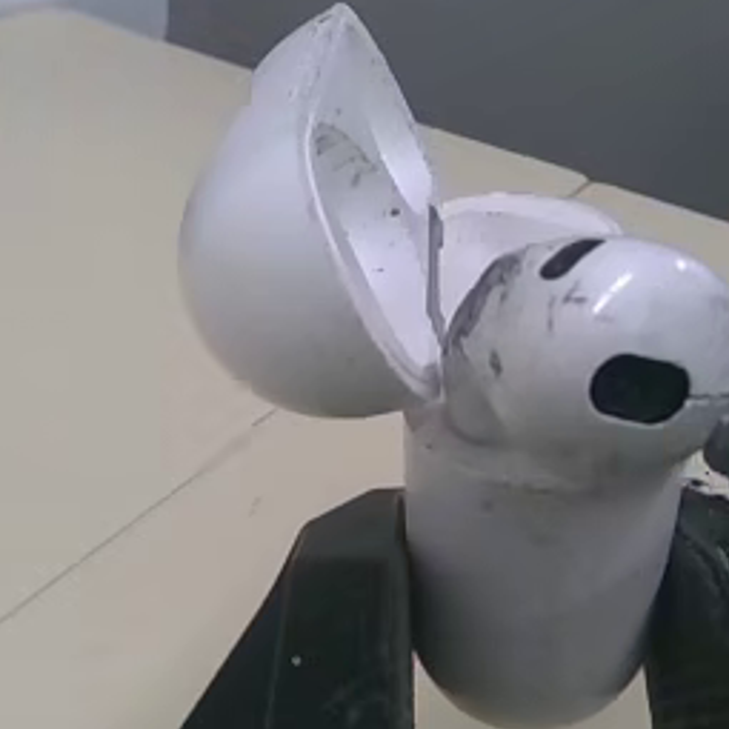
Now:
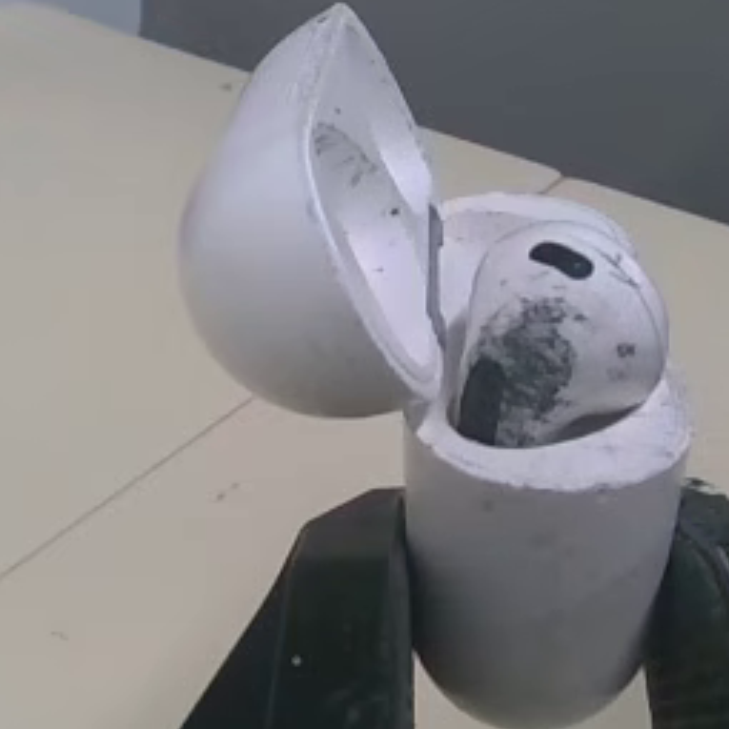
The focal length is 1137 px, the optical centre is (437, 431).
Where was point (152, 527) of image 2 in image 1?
[184, 539]
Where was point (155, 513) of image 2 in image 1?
[187, 524]
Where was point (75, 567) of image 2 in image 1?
[109, 579]
